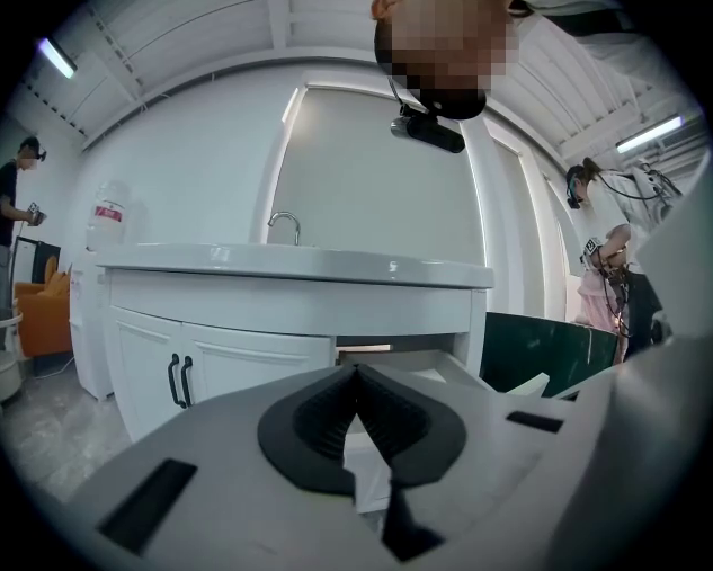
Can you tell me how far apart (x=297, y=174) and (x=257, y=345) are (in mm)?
1055

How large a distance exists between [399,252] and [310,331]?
32.78 inches

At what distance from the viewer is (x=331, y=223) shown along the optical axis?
931 millimetres

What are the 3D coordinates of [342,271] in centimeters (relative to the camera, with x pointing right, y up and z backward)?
(-2.1, 2.1, -26.7)

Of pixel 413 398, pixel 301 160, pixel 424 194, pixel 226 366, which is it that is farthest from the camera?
pixel 424 194

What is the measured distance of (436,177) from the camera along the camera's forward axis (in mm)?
1061

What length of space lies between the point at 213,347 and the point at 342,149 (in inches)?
50.14

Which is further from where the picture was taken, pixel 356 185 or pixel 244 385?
pixel 356 185

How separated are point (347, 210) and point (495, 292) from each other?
115.2cm

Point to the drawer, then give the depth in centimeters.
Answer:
(419, 362), 36.9 centimeters

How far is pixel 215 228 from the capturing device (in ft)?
2.21

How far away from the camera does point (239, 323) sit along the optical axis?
250mm

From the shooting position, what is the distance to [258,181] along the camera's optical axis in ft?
2.36

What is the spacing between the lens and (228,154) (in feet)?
2.27

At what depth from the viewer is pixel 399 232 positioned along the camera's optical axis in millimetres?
990

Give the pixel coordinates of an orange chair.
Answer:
(46, 313)

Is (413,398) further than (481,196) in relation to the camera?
No

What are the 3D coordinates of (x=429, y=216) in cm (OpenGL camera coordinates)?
(48.5, 45.5, -103.0)

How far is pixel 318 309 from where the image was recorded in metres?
0.27
